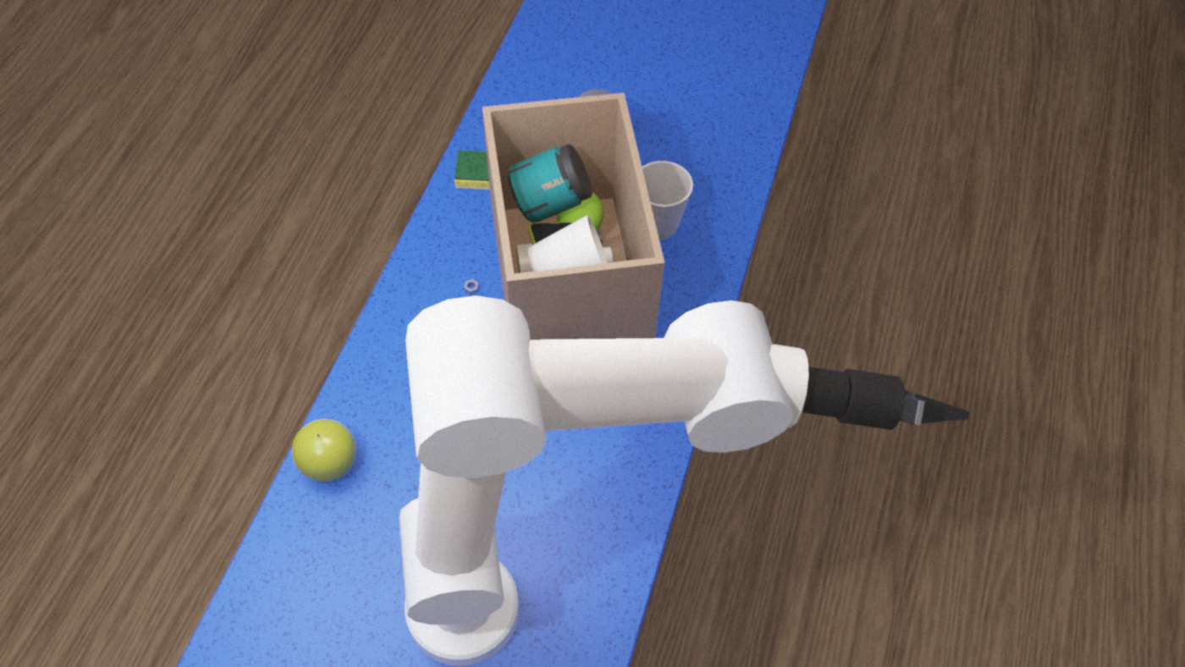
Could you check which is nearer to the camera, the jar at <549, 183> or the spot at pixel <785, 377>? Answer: The closer one is the spot at pixel <785, 377>.
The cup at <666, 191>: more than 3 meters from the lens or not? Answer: No.
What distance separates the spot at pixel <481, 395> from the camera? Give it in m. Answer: Approximately 0.85 meters.
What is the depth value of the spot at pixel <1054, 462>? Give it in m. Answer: I'd say 2.28 meters.
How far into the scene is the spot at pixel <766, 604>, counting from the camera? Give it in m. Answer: About 2.10 meters.
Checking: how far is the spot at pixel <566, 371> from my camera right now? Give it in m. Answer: That's 0.93 meters.
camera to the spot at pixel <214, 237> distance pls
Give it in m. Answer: Around 2.55 meters.
